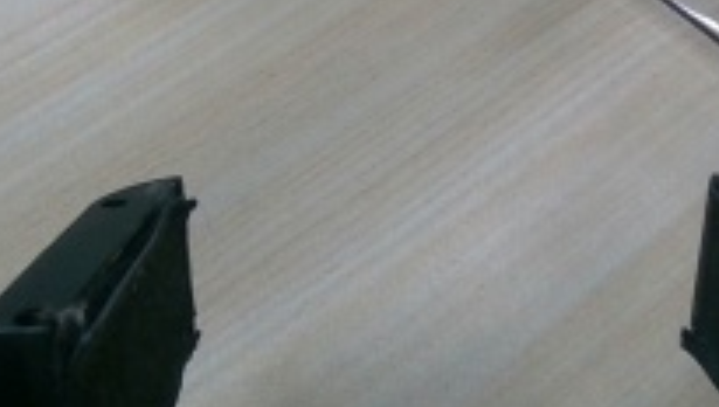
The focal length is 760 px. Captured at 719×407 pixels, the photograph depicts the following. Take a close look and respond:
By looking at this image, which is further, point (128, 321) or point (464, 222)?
point (464, 222)

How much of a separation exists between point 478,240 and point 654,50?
2.38 inches

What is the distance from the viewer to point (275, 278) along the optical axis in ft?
0.461

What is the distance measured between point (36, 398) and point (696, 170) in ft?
0.411

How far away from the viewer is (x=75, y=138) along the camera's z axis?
6.18 inches

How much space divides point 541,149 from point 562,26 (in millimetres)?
33

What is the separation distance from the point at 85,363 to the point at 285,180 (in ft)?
0.275

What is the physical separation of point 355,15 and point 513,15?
35 mm

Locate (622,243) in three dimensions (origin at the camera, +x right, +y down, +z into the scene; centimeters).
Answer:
(4.9, 0.7, 14.1)

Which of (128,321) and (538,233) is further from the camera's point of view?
(538,233)

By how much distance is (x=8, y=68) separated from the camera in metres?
0.166

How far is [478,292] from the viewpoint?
0.451ft

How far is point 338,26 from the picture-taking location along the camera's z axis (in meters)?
0.168

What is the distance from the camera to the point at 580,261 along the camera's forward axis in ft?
0.457

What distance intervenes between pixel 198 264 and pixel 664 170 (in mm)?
92

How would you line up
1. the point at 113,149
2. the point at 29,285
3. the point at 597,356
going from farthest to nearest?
1. the point at 113,149
2. the point at 597,356
3. the point at 29,285

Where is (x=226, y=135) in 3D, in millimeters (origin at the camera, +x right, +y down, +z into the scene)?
(-27, -14, 156)

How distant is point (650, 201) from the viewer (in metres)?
0.144

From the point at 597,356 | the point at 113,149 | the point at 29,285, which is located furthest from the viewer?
the point at 113,149

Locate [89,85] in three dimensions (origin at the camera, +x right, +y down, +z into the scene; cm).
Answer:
(-5.7, -2.5, 16.3)

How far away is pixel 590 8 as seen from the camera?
6.58 inches

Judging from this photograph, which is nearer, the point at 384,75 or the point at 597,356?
the point at 597,356

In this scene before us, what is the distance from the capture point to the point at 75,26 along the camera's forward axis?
0.171m
